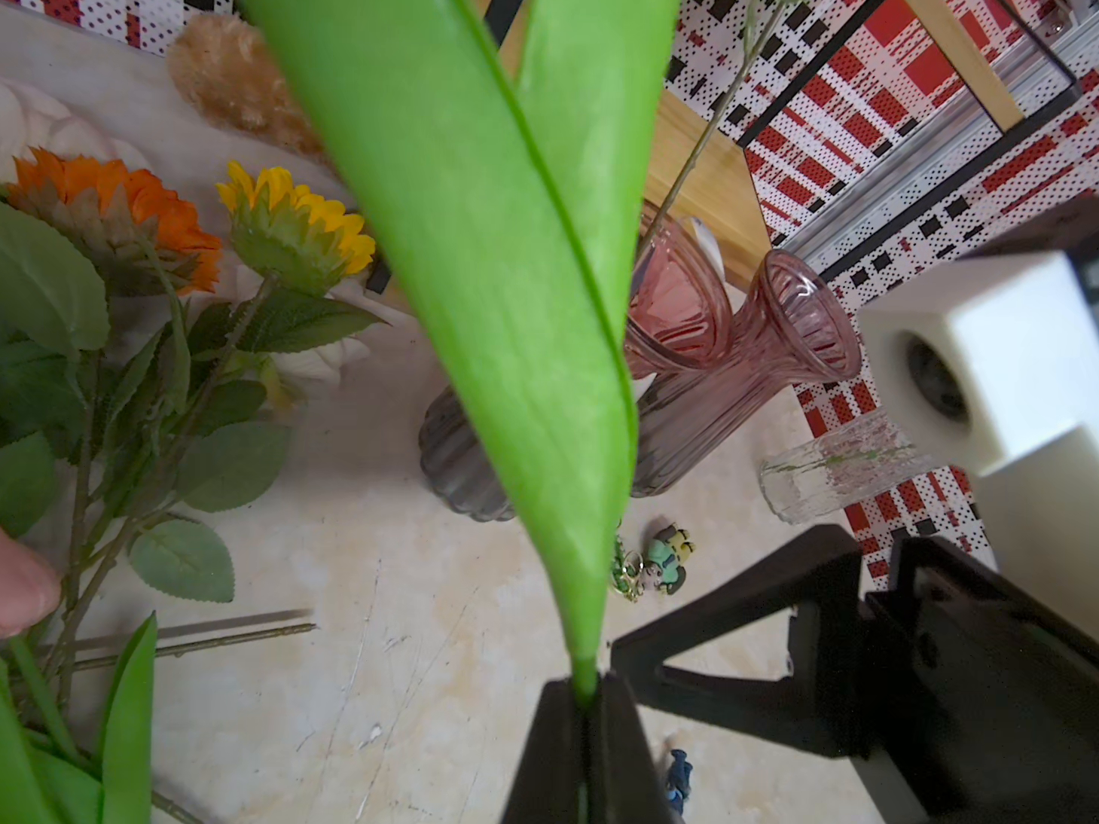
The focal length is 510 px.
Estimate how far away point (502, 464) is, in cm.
6.9
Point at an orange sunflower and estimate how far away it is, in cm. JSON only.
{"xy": [114, 208], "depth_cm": 25.2}
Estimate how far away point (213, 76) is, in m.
0.309
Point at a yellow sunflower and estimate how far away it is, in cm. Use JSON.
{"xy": [300, 239], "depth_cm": 29.2}
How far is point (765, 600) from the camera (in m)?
0.145
